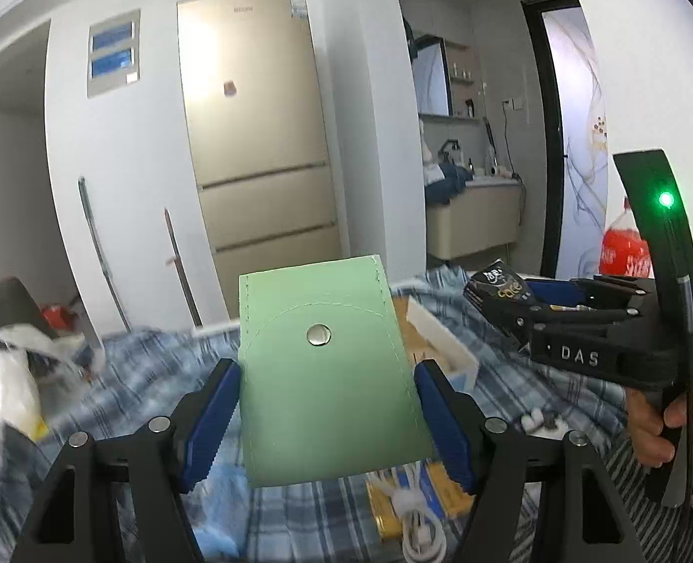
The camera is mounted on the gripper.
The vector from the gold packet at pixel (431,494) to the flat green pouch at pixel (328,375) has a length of 173 millimetres.
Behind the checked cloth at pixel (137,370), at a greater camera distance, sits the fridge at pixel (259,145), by 669 millimetres.
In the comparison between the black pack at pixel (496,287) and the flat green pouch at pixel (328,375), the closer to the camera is the flat green pouch.
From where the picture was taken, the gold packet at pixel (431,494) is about 194 millimetres away.
